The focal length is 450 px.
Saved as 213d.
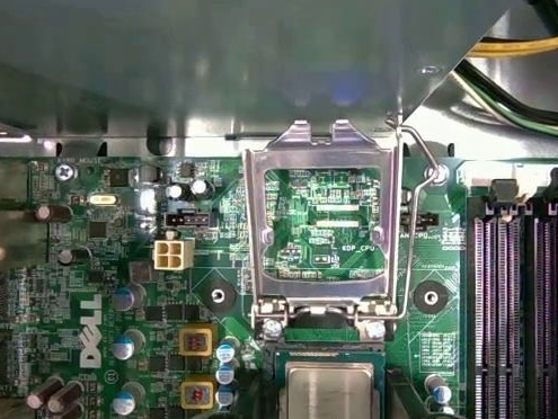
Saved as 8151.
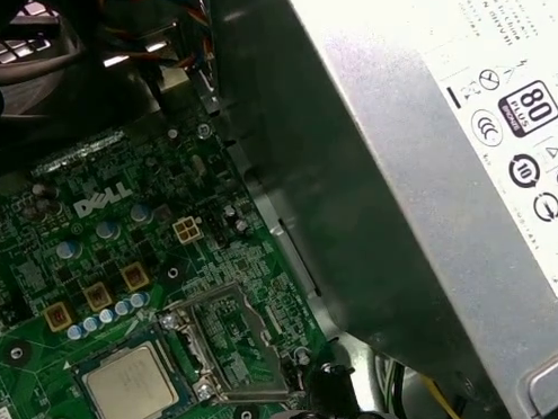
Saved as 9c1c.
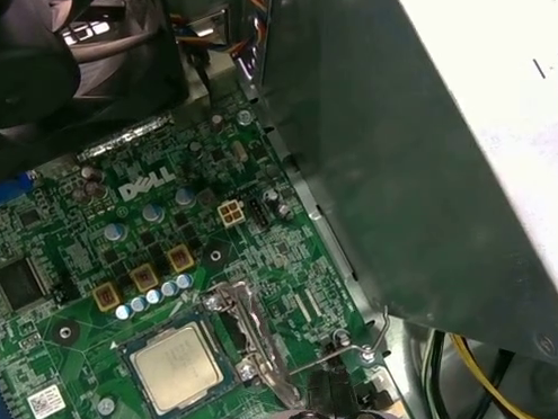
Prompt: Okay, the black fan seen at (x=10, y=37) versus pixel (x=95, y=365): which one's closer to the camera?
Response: the black fan seen at (x=10, y=37)

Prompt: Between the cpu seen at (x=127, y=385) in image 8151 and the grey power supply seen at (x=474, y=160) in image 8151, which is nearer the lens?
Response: the grey power supply

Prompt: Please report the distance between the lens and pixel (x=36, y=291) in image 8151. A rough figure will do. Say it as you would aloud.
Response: eight inches

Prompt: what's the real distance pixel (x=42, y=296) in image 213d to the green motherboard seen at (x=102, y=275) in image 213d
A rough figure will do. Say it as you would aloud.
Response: one inch

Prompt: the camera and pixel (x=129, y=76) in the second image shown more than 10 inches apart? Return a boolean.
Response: false

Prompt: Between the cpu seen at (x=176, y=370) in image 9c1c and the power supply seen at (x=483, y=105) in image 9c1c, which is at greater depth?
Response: the cpu

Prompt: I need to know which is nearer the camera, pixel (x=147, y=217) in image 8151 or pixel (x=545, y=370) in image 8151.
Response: pixel (x=545, y=370) in image 8151

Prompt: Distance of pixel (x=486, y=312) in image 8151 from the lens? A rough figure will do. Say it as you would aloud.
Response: three inches

